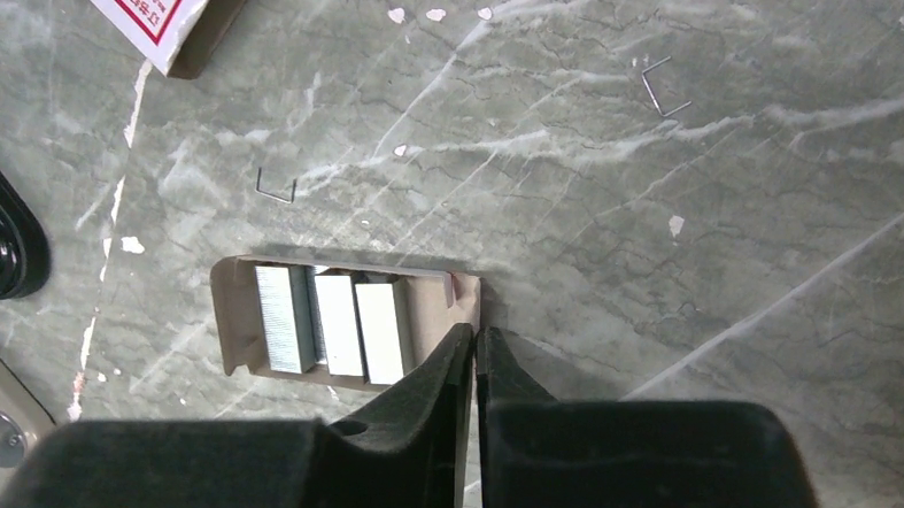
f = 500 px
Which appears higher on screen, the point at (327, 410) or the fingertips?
the fingertips
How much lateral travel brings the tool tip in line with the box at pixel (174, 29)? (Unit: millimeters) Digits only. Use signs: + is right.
-82
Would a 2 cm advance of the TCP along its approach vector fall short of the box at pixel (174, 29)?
yep
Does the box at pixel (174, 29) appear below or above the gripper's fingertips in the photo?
above
